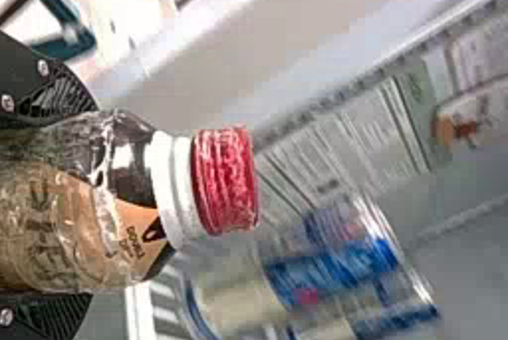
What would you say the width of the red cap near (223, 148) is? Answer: The breadth of the red cap near (223, 148) is about 1.8cm.
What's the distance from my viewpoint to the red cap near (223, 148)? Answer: Seen from the camera, the red cap near (223, 148) lies at a depth of 11.9cm.
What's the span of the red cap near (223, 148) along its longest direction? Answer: The span of the red cap near (223, 148) along its longest direction is 2.8cm.
